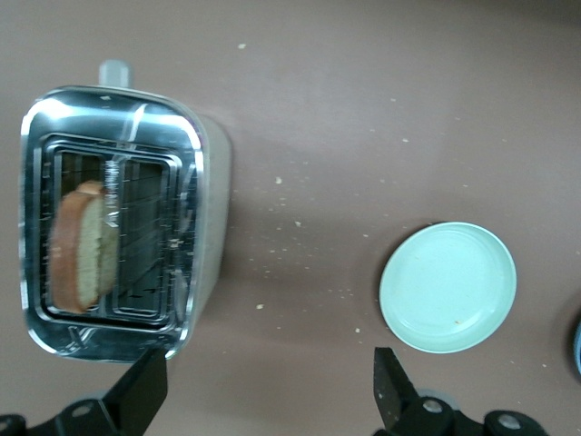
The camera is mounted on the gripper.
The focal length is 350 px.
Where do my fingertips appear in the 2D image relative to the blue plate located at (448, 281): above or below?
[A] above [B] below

[B]

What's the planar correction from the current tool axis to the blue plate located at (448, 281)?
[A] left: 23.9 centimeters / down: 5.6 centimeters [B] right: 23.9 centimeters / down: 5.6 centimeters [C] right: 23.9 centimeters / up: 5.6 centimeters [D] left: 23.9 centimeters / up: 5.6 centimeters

[B]

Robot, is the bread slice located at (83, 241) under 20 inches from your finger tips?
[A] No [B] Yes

[B]

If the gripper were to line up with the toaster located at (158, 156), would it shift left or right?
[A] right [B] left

[B]

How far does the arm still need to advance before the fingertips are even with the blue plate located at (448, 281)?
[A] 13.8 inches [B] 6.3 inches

[A]

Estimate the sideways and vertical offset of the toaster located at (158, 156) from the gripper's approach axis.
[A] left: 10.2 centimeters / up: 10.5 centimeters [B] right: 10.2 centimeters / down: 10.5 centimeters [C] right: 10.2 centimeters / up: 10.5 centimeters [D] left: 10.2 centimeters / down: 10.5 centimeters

[A]

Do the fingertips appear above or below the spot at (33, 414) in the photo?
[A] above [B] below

[A]

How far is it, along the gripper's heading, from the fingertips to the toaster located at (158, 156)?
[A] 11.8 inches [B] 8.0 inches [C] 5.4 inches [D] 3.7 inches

[C]

